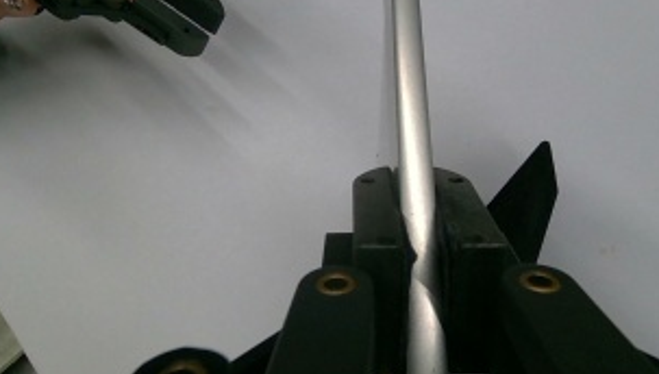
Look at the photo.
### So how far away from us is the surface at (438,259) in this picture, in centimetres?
approximately 8.3 centimetres

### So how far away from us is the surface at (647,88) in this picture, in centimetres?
approximately 26.9 centimetres

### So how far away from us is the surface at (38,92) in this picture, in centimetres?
approximately 34.1 centimetres

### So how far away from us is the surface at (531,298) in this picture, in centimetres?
approximately 6.4 centimetres

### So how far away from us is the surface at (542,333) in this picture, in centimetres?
approximately 5.8 centimetres

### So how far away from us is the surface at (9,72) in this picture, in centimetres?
approximately 35.2 centimetres

